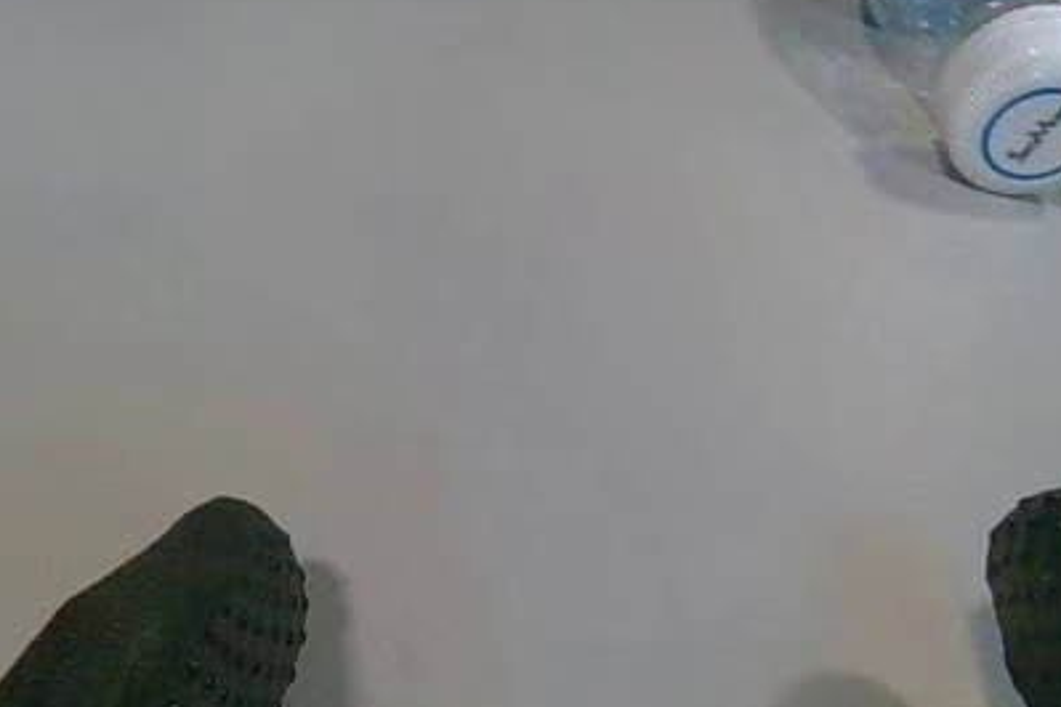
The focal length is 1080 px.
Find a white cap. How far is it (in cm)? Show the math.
Pixel: (1033, 97)
Endpoints: (1008, 14), (1060, 185)
Apparent size = √((1060 - 1008)² + (185 - 14)²) = 179 px
True size ≈ 3.2 cm
Distance = focal length · true size / apparent size = 1080 · 3.2 / 179 = 19.3 cm
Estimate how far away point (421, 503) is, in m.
0.119
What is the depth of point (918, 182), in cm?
18.6
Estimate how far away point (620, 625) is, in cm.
11.2
